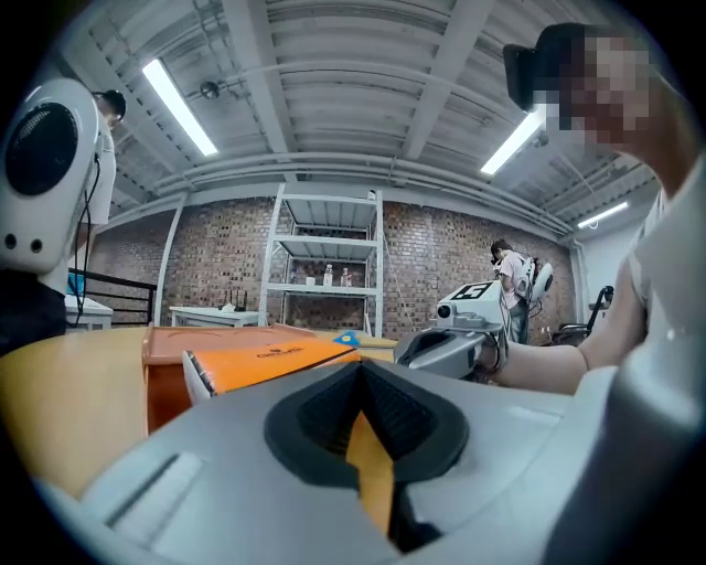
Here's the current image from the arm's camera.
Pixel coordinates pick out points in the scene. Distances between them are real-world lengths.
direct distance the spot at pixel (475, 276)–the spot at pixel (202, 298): 3.91m
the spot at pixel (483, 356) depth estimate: 0.16m
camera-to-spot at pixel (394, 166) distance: 1.80m
